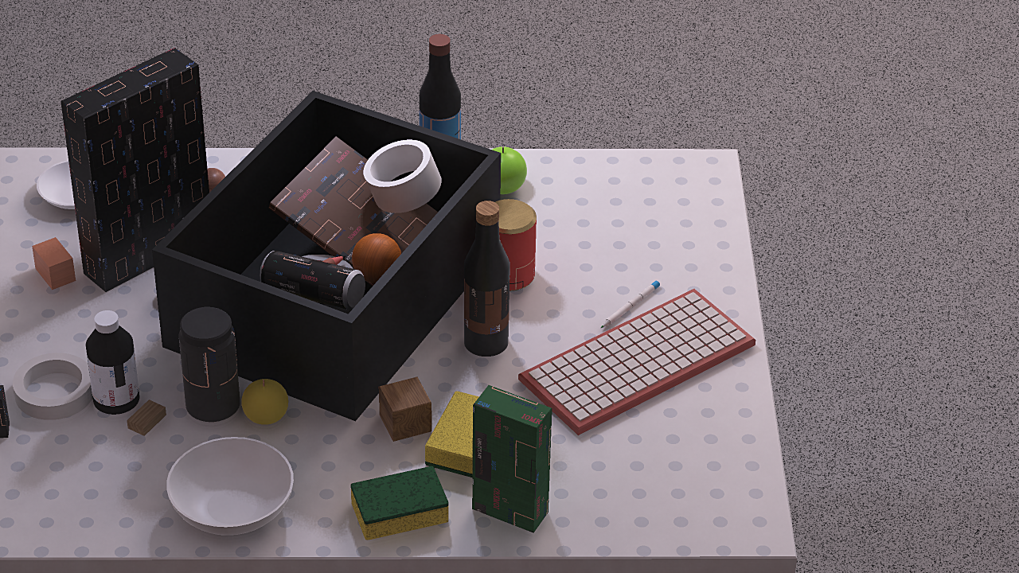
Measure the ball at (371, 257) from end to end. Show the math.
Real size ~ 5.8 cm
Endpoints: (360, 270), (389, 237)
Size in the image = sqrt((389 - 360)**2 + (270 - 237)**2) = 44 px
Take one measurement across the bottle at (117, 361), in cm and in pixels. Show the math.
Real size ~ 5.8 cm
Endpoints: (89, 365), (134, 359)
Size in the image = sqrt((134 - 89)**2 + (365 - 359)**2) = 45 px
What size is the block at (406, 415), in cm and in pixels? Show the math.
Real size ~ 7.3 cm
Endpoints: (398, 381), (412, 436)
Size in the image = sqrt((412 - 398)**2 + (436 - 381)**2) = 57 px
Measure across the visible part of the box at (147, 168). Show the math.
Real size ~ 19.6 cm
Endpoints: (70, 179), (206, 161)
Size in the image = sqrt((206 - 70)**2 + (179 - 161)**2) = 137 px
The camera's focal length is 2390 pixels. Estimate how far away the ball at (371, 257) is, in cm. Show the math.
Distance from the camera = focal length * real size / size in the image = 2390 * 5.8 / 44 = 315.0 cm
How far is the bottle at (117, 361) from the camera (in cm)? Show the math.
Distance from the camera = focal length * real size / size in the image = 2390 * 5.8 / 45 = 308.0 cm
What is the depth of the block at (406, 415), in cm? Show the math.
Distance from the camera = focal length * real size / size in the image = 2390 * 7.3 / 57 = 306.1 cm
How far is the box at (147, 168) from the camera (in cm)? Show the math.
Distance from the camera = focal length * real size / size in the image = 2390 * 19.6 / 137 = 341.9 cm
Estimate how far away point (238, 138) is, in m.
4.745
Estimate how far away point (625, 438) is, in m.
3.085
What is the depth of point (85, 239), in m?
3.260
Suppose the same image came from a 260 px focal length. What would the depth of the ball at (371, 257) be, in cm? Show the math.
Distance from the camera = focal length * real size / size in the image = 260 * 5.8 / 44 = 34.3 cm
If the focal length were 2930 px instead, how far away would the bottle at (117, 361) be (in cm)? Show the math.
Distance from the camera = focal length * real size / size in the image = 2930 * 5.8 / 45 = 377.6 cm
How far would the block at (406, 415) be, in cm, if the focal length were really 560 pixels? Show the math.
Distance from the camera = focal length * real size / size in the image = 560 * 7.3 / 57 = 71.7 cm
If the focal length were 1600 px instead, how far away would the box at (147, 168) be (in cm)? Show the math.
Distance from the camera = focal length * real size / size in the image = 1600 * 19.6 / 137 = 228.9 cm
